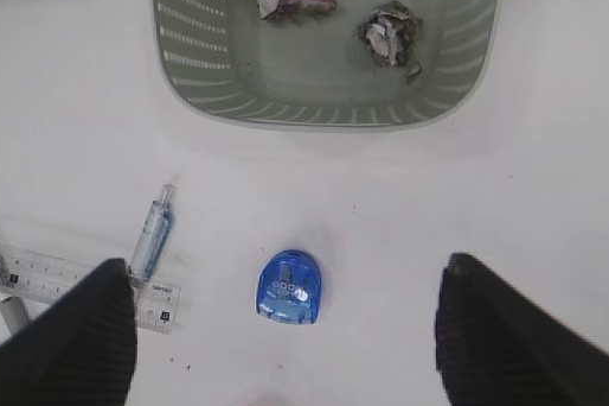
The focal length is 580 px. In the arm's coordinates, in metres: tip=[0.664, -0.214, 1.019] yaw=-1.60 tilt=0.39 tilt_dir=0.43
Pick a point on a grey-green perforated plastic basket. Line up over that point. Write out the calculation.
Grey-green perforated plastic basket: at (172, 32)
Going straight down, the gripper lands at: (343, 163)
Offset right in the picture: about -0.079 m
Offset up in the picture: about 0.070 m
Picture right, in the arm's axes = (cos(yaw), sin(yaw)) = (cos(-1.60), sin(-1.60)) = (-0.029, -1.000)
Picture up, in the arm's axes = (-sin(yaw), cos(yaw)) = (1.000, -0.029)
Move = offset right * picture right + offset up * picture up = -0.079 * (-0.029, -1.000) + 0.070 * (1.000, -0.029) = (0.072, 0.077) m
New position = tip + move = (0.664, -0.214) + (0.072, 0.077) = (0.736, -0.137) m
Distance to move = sqrt(0.072^2 + 0.077^2) = 0.105 m
Lined up already (within 0.02 m)? 0.105 >= 0.02, so no
